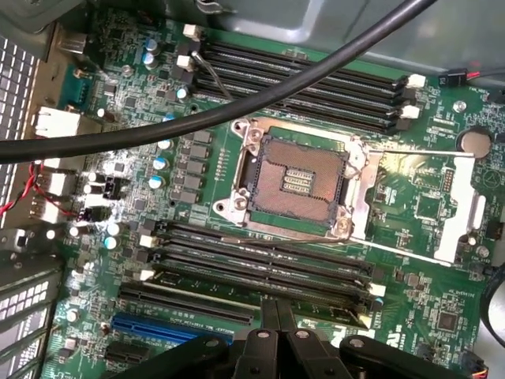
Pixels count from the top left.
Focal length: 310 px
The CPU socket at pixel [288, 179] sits 21.1 centimetres from the camera.
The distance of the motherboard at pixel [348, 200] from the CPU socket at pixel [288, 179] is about 4.2 centimetres.
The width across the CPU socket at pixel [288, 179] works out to 8.6 centimetres.
